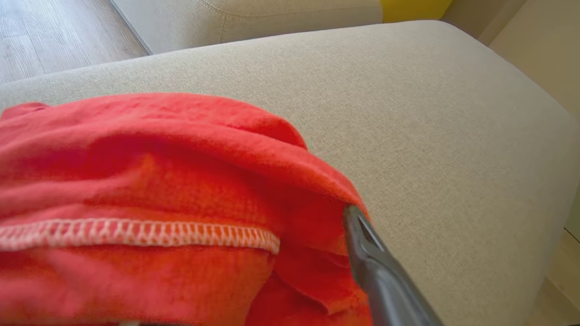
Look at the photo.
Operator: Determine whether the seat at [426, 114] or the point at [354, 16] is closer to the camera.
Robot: the seat at [426, 114]
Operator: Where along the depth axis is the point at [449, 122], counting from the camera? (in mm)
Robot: 378 millimeters
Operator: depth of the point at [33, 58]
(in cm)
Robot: 74.2 centimeters
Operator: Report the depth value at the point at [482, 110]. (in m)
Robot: 0.424 meters
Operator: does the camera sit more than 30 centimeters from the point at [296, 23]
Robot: yes
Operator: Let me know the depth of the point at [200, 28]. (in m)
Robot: 0.507 meters
